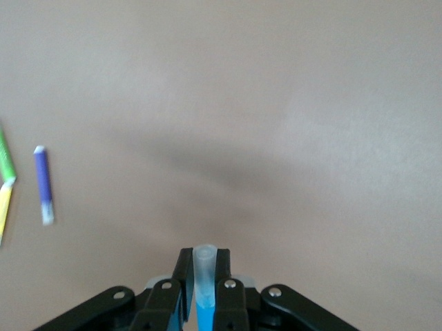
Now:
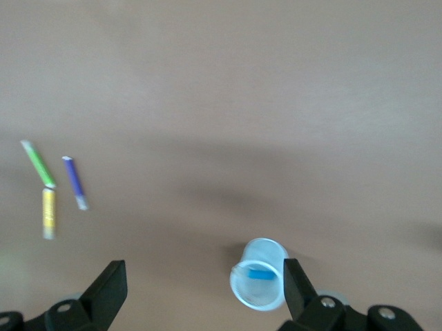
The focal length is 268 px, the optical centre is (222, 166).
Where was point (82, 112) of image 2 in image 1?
[72, 91]
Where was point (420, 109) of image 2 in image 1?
out of view
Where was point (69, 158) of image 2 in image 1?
[43, 150]
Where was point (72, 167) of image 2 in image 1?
[45, 163]
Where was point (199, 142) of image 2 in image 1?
[225, 165]
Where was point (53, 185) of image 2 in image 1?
[12, 180]
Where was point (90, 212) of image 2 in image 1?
[55, 226]
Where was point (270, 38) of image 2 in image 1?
[361, 39]
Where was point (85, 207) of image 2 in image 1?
[49, 219]
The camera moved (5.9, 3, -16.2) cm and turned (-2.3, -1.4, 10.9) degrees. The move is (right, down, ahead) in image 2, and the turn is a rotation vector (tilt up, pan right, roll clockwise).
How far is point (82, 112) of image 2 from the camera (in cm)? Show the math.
Match in image 1: (72, 91)
Lens distortion: small
With the camera's turn undone = (72, 91) rotated by (2.3, 1.4, -10.9) degrees = (67, 110)
Disparity in x = 67 − 82 = -15 px
Pixels from centre = 67 − 222 = -155 px
Depth = (focal length × move right − pixels from centre × move ahead) ÷ disparity = (268 × 5.9 − (-155) × (-16.2)) ÷ (-15) = (1581.2 − 2511) ÷ (-15) = -929.8 ÷ (-15) = 62.0 cm
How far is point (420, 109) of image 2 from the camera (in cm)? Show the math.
Match in image 1: out of view, so can't triangulate
Depth ≈ 42.4 cm
